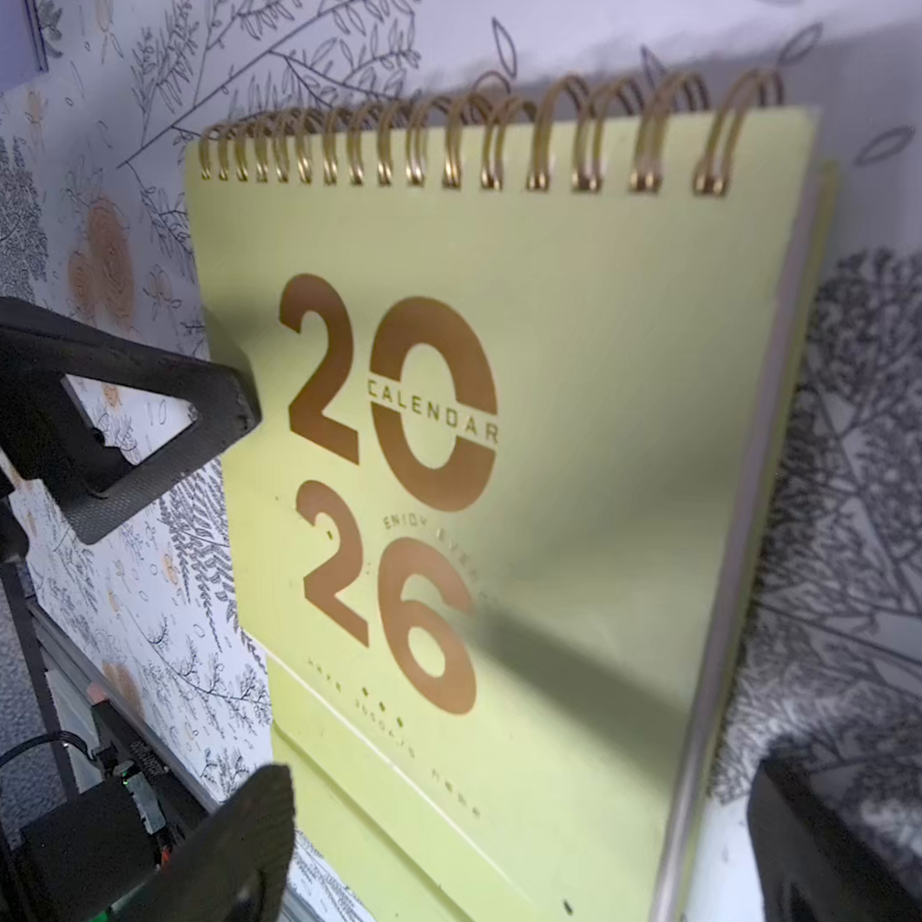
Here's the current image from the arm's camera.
How far ahead along the tool axis is the yellow-green calendar from the TCP? Use metres. No need to be exact. Number only.
0.03
How much higher or lower than the tool line is the yellow-green calendar, as seen by the wrist camera? Use metres. No need to be exact. Number only. Count down as positive.
-0.07
